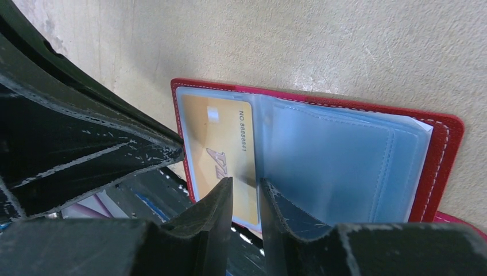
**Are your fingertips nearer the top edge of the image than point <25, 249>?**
yes

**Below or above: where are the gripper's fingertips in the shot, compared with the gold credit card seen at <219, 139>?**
below

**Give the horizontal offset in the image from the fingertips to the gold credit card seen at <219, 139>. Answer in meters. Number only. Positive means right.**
-0.016

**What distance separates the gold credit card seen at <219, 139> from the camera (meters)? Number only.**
0.157

